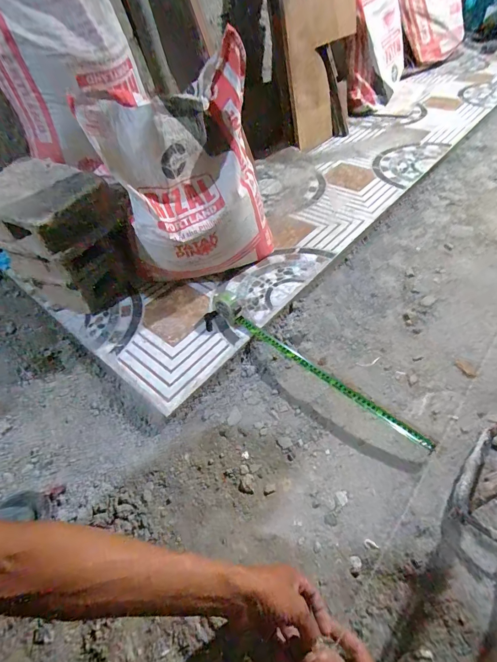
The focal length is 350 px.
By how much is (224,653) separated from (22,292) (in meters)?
0.935

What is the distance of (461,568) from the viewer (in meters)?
0.475

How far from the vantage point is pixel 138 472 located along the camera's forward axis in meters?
0.629

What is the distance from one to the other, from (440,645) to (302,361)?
451mm

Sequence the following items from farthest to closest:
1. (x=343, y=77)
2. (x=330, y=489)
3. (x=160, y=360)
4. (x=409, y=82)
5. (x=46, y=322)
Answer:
(x=409, y=82)
(x=343, y=77)
(x=46, y=322)
(x=160, y=360)
(x=330, y=489)

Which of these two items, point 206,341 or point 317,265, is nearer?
point 206,341

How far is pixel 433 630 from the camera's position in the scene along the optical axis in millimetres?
449

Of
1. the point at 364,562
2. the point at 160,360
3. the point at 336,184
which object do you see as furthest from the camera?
the point at 336,184

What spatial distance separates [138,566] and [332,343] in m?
0.574

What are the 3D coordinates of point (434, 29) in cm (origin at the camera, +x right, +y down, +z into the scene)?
(98.9, -160.7, 184.0)

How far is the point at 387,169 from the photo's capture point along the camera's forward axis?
1.199 meters

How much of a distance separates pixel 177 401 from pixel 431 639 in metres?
0.507

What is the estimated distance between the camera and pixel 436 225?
103.5 cm

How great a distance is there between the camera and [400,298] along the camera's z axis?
86.9 centimetres

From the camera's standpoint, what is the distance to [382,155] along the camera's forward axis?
1.275m

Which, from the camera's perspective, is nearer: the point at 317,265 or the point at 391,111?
the point at 317,265

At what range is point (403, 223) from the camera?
103.9 cm

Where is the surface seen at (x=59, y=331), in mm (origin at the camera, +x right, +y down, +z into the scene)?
(-474, 1, 869)

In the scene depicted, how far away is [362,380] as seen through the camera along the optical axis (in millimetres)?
729

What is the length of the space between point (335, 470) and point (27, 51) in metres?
1.057

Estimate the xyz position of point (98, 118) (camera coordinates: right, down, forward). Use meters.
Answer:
(-0.271, -0.384, 0.624)

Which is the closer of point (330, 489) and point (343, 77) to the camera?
point (330, 489)

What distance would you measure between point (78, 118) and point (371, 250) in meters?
0.754
